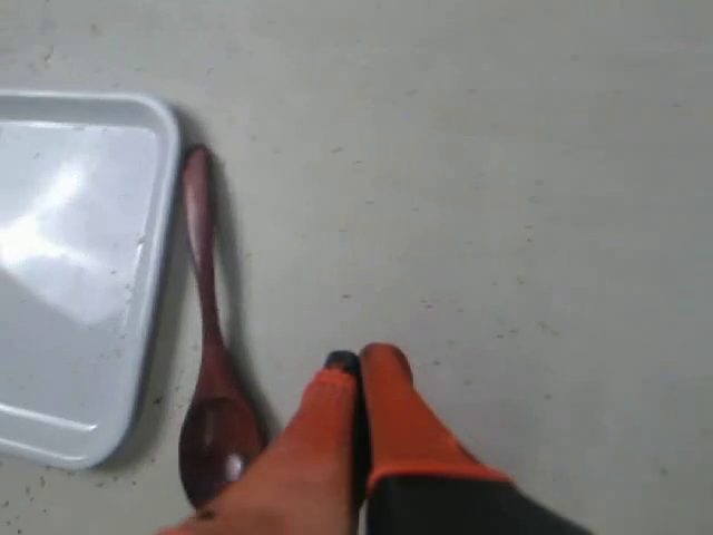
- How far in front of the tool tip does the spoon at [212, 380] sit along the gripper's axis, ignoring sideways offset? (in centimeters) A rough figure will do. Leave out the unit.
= 12
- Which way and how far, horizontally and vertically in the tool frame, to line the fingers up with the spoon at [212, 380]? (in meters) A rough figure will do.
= left: 0.07, down: 0.07
